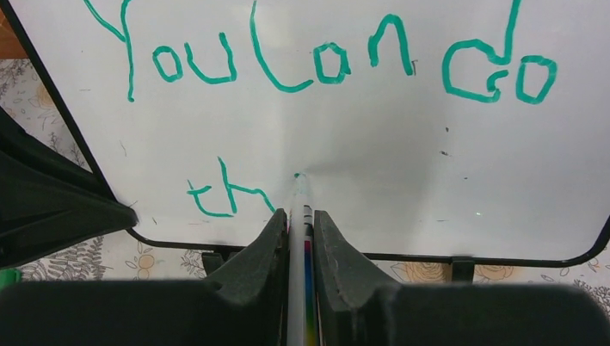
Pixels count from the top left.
Please compute the straight-line distance between the marker at (x=299, y=197) and the whiteboard at (x=487, y=161). Answer in centimetres. Answer: It comes to 9.2 centimeters.
Please compute the straight-line distance between the spot at (x=491, y=76) and the spot at (x=267, y=129). Answer in centimetres. Answer: Roughly 10.4 centimeters.
How far does the whiteboard at (x=487, y=161) lie from the point of view of this shot (centimetres)? Answer: 17.9 centimeters from the camera.
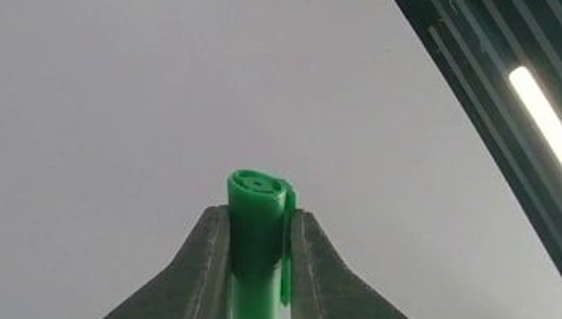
Please compute the straight-line distance between the spot at (x=15, y=232) and the green marker cap at (x=257, y=253). Answer in centimetres. Answer: It comes to 78.0 centimeters.
Please compute the straight-line distance between the spot at (x=162, y=78) and the spot at (x=242, y=107). Answer in centimetres. Answer: Roughly 11.5 centimeters.
How far does the green marker cap at (x=257, y=253) lie from the point of view of this shot (centimetres)? Answer: 14.6 centimeters from the camera.
